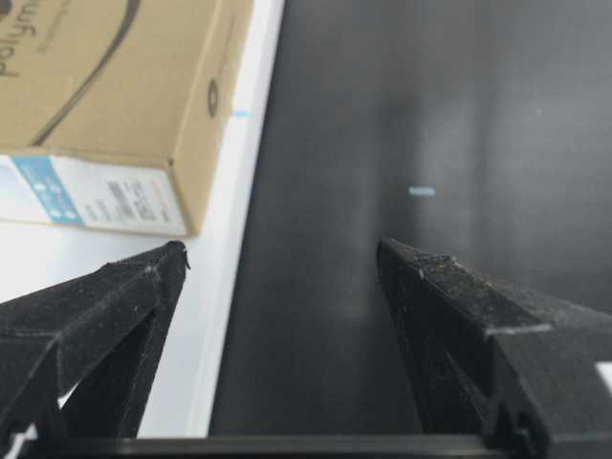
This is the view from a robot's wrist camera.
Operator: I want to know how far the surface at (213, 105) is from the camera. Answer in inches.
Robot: Looks like 14.7 inches.
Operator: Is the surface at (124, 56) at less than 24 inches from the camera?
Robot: Yes.
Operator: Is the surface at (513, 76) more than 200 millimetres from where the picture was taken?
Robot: Yes.
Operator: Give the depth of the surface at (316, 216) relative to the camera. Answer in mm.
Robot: About 431 millimetres from the camera.
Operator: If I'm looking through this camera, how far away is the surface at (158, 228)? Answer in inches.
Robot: I'd estimate 14.2 inches.
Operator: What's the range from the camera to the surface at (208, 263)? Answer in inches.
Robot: It's 14.8 inches away.
